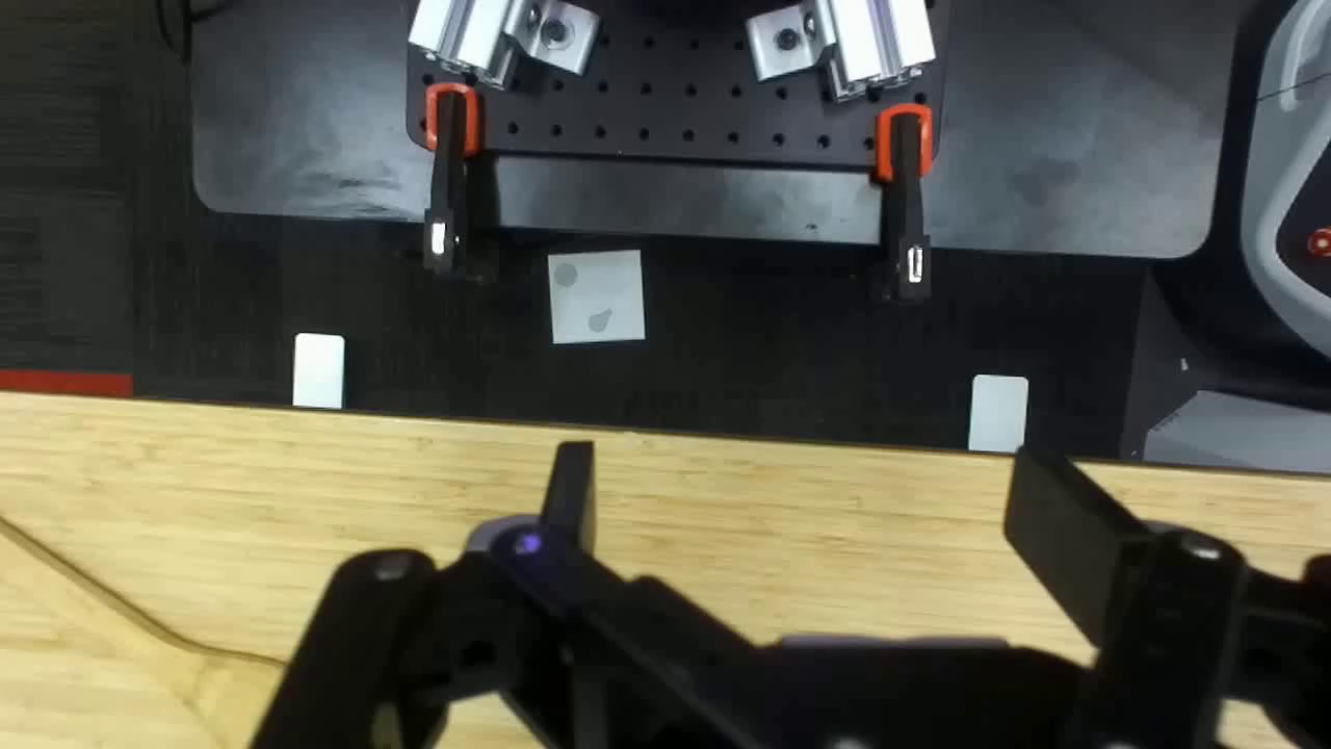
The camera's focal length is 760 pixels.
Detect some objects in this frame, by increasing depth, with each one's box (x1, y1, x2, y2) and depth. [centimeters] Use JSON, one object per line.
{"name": "orange black clamp", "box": [875, 103, 934, 303], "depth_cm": 42.3}
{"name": "orange black clamp", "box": [423, 82, 481, 276], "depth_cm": 42.8}
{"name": "black perforated metal plate", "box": [407, 0, 951, 170], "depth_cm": 43.4}
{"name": "gray plastic device", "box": [1242, 0, 1331, 358], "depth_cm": 89.0}
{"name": "white rectangular card", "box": [968, 374, 1028, 453], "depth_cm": 126.3}
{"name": "white square paper", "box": [548, 250, 646, 344], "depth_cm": 126.8}
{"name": "white rectangular card", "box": [292, 333, 345, 409], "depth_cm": 130.4}

